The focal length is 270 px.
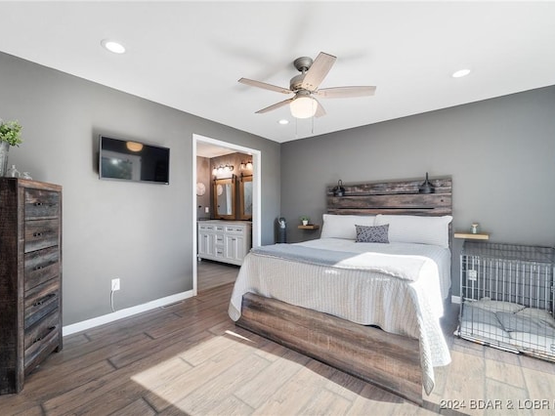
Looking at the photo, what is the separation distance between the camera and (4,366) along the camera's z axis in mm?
1673

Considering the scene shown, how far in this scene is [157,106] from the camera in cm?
328

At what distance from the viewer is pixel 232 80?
2704 millimetres

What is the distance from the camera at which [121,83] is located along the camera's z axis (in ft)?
9.00

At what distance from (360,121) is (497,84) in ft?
5.23

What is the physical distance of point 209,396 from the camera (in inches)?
67.9

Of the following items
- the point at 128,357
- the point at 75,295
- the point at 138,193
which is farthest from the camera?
the point at 138,193

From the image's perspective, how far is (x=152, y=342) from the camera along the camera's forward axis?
2.41m

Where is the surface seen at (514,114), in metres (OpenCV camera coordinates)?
(2.72, -1.08, 3.19)

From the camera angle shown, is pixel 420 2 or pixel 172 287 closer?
pixel 420 2

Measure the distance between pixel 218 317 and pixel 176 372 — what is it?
1.00 m

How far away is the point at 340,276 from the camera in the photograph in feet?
6.98

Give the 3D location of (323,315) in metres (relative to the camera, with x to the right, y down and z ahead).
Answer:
(0.37, 0.88, 2.18)

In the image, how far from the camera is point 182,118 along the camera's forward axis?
3.55 m

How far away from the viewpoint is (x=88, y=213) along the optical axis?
8.74 feet

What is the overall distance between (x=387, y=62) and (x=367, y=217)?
7.00ft

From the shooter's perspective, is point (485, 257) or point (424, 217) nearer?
point (485, 257)

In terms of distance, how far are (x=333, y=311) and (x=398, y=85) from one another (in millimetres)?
2409

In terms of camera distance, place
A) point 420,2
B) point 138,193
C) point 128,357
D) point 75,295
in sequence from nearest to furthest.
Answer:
point 420,2, point 128,357, point 75,295, point 138,193

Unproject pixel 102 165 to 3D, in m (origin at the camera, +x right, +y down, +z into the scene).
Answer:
(-1.83, -0.44, 2.70)

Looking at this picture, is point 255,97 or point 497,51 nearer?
point 497,51

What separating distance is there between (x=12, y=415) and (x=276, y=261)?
2.00 metres

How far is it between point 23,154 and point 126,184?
0.91 metres
